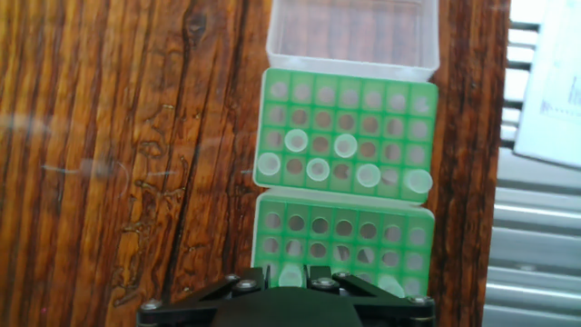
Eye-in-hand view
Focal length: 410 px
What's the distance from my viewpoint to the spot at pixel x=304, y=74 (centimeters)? 28.6
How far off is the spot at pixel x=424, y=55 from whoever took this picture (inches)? 12.6
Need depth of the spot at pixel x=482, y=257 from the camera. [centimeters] 41.4
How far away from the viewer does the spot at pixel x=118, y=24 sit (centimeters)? 42.7
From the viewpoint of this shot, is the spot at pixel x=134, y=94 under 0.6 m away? Yes
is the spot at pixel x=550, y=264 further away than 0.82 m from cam No
